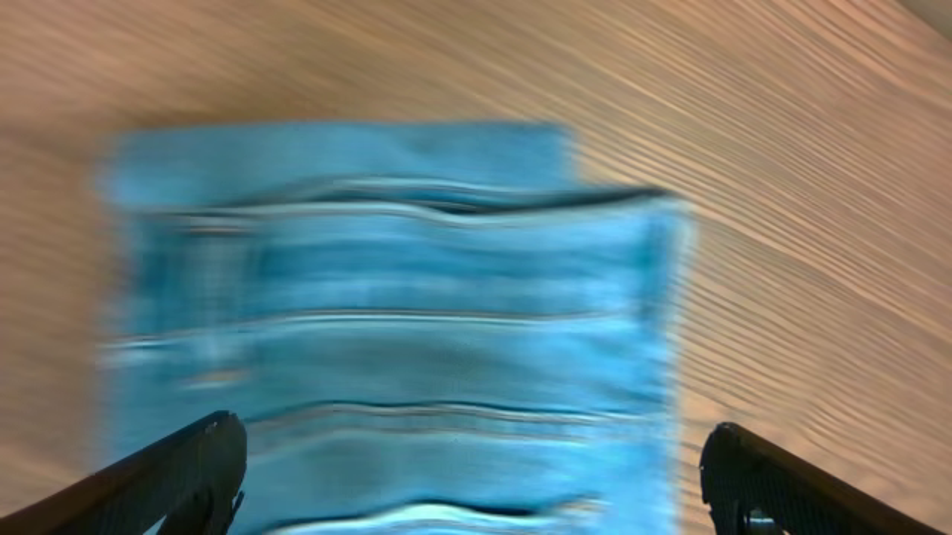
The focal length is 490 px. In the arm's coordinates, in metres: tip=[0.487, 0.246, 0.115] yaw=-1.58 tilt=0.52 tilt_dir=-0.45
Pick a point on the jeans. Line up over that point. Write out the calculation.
Jeans: at (394, 296)
Going straight down, the gripper lands at: (409, 348)
Offset right in the picture ≈ -0.007 m
Offset up in the picture ≈ 0.023 m
Picture right, in the arm's axes = (cos(yaw), sin(yaw)) = (cos(-1.58), sin(-1.58)) = (-0.009, -1.000)
Picture up, in the arm's axes = (-sin(yaw), cos(yaw)) = (1.000, -0.009)
Move = offset right × picture right + offset up × picture up = -0.007 × (-0.009, -1.000) + 0.023 × (1.000, -0.009) = (0.023, 0.007) m
New position = tip + move = (0.487, 0.246) + (0.023, 0.007) = (0.510, 0.253) m
Distance to move = √(0.023² + 0.007²) = 0.024 m
Lined up to begin with (within 0.02 m)? 0.024 ≥ 0.02, so no
